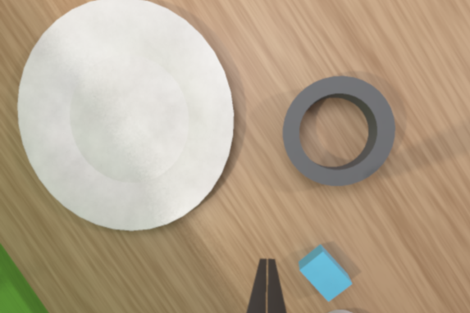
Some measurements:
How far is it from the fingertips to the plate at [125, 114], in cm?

About 24.1cm from the plate at [125, 114].

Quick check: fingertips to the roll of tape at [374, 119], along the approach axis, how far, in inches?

Close to 3.7in.

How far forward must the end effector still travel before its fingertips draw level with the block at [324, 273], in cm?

Close to 11.1cm.

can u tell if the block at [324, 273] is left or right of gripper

It's right for the block at [324, 273].

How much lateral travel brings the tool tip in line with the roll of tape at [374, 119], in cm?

10.5cm right to line up with the roll of tape at [374, 119].

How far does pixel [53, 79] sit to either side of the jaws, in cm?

I'd say 25.0cm left.

